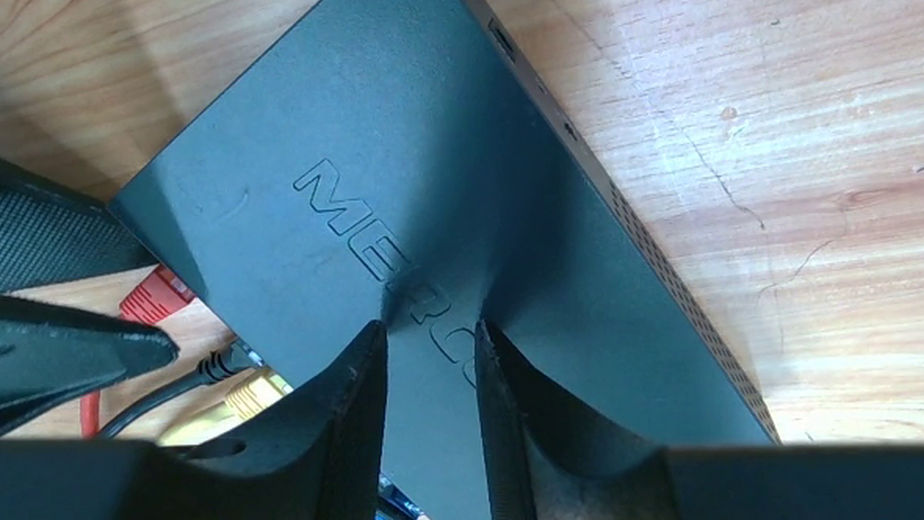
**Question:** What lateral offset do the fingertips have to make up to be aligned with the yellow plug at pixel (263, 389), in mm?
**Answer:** 50 mm to the left

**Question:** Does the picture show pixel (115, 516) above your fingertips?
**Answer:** no

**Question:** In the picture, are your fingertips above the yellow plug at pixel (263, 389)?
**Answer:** yes

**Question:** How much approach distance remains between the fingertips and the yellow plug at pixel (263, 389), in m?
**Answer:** approximately 0.005 m

